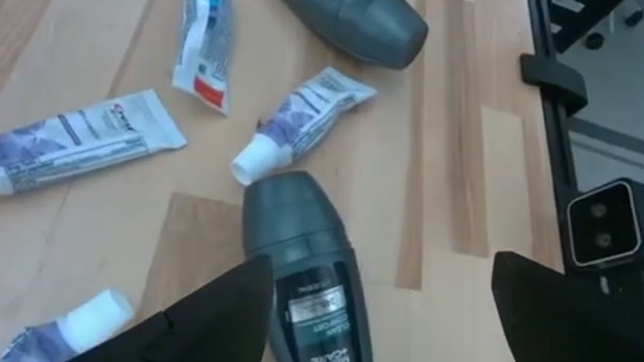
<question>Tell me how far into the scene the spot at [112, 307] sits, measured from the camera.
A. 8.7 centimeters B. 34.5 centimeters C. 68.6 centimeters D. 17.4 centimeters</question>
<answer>D</answer>
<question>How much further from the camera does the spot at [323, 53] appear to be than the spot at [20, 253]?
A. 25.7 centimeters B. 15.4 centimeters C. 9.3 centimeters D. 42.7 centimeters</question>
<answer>C</answer>
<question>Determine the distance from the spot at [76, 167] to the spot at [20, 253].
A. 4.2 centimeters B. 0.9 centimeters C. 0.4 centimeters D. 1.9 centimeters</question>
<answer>A</answer>
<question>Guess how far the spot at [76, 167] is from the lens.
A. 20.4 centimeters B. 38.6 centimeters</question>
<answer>A</answer>
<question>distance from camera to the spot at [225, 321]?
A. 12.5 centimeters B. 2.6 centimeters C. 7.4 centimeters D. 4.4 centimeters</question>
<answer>C</answer>
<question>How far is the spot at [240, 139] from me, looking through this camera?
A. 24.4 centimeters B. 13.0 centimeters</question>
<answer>A</answer>
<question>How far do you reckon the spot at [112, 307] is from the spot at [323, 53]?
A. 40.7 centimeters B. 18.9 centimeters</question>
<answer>B</answer>
